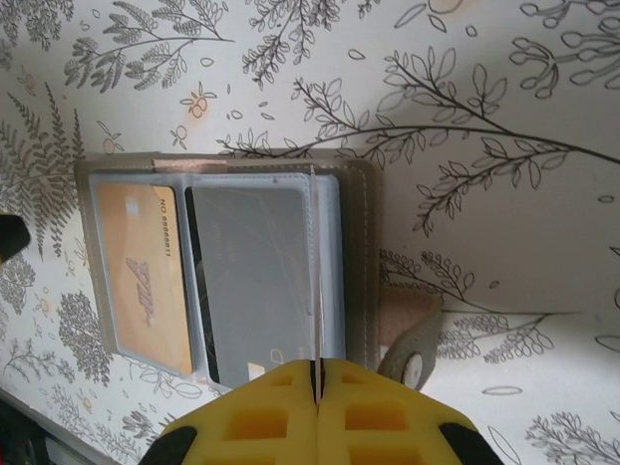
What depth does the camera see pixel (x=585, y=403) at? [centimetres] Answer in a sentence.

Pixel (x=585, y=403) lies at roughly 10.4 cm from the camera.

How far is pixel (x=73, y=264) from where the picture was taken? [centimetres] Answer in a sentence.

Pixel (x=73, y=264) has a depth from the camera of 23.0 cm.

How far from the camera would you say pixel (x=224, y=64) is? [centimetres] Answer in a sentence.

Along the camera's viewing axis, pixel (x=224, y=64) is 14.1 cm out.

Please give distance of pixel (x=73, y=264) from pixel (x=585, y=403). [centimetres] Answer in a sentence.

In the real scene, pixel (x=73, y=264) and pixel (x=585, y=403) are separated by 25.1 cm, point to point.

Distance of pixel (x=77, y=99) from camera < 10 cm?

no

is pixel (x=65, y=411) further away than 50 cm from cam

no

